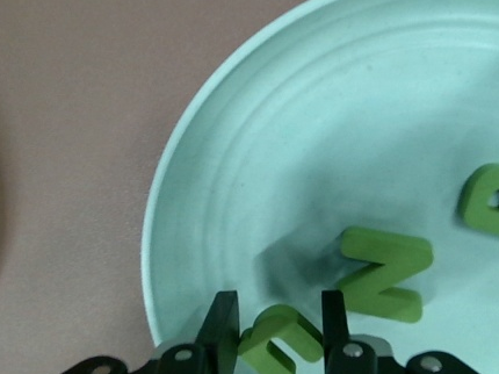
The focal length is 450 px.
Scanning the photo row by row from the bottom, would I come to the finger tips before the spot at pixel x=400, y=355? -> No.
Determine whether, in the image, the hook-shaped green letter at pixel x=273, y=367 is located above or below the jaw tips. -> Below.
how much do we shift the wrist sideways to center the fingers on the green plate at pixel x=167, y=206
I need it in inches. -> Left by 1.6 in.
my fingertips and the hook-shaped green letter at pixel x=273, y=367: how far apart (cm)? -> Approximately 1.8 cm.
